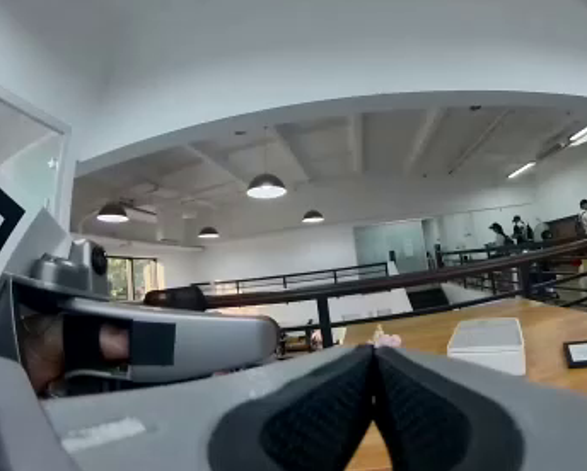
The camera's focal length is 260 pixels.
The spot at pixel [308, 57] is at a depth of 1.62 m.
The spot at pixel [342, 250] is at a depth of 5.57 m.
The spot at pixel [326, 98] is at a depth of 1.57 m.
